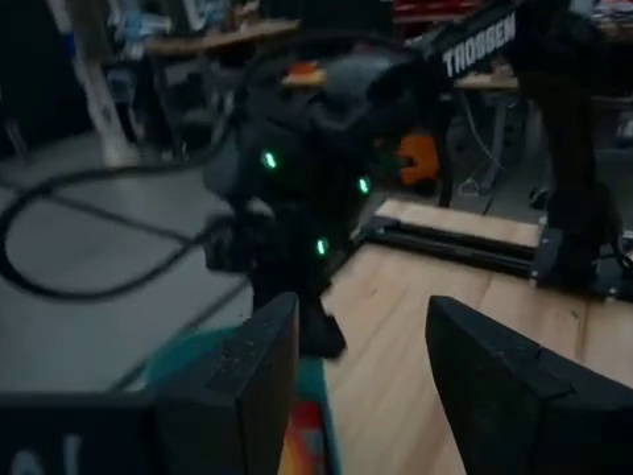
Measure the sideways offset of the teal basket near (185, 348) from the jaws.
a. 173 millimeters left
b. 173 millimeters right
a.
What depth does the camera see the teal basket at?
a. 1561 millimeters
b. 264 millimeters
c. 863 millimeters
d. 477 millimeters
d.
